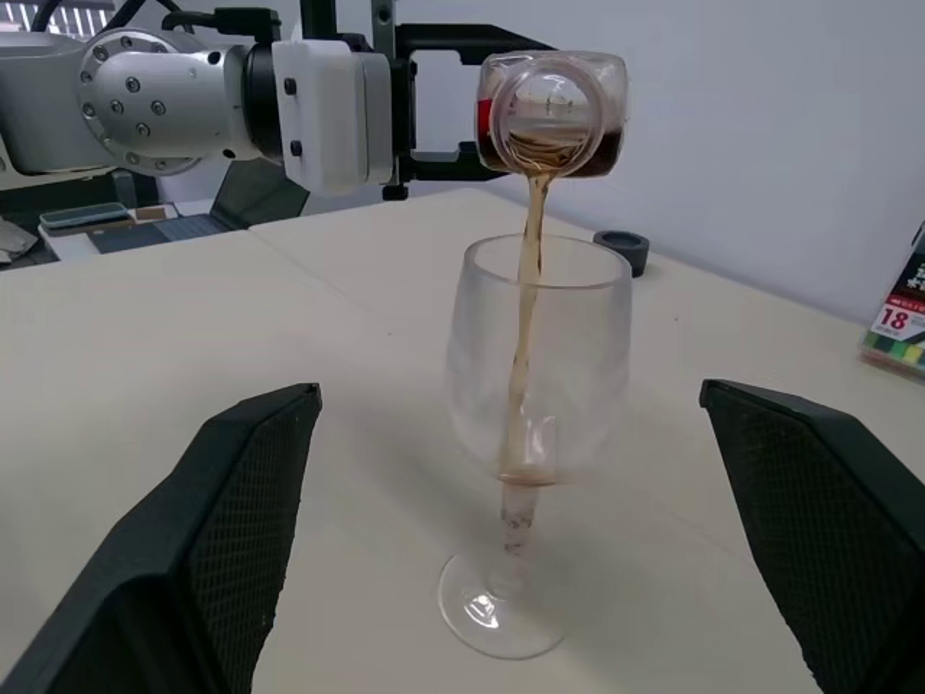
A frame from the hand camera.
### What's the distance from my viewpoint to the bottle, in cm? Leave out the unit.
16.8

### Before I do anything, I need to know how wide the bottle is. [cm] Leave out the unit.
4.5

